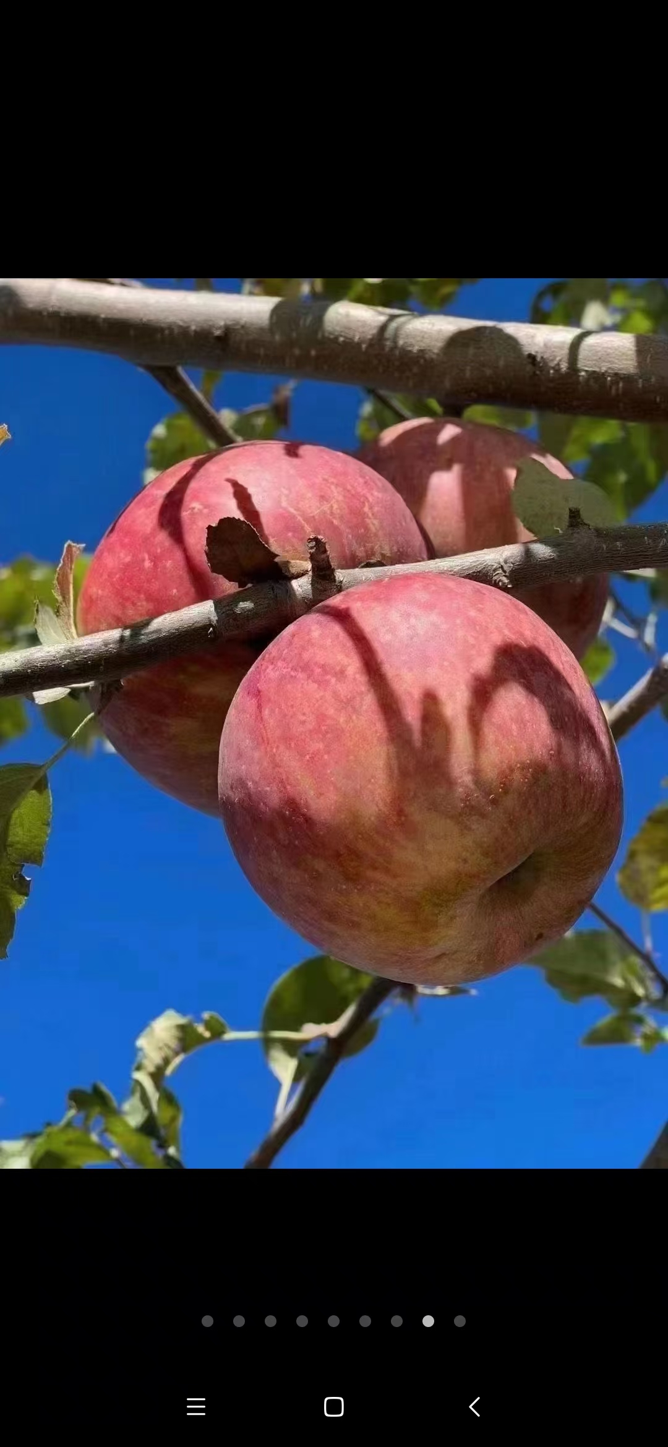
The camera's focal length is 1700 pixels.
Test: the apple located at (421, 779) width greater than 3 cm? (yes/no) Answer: yes
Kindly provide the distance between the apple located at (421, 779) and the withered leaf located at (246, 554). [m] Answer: Best guess: 0.056 m.
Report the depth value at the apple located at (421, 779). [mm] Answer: About 297 mm.
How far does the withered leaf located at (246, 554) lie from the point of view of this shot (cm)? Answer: That's 31.7 cm.
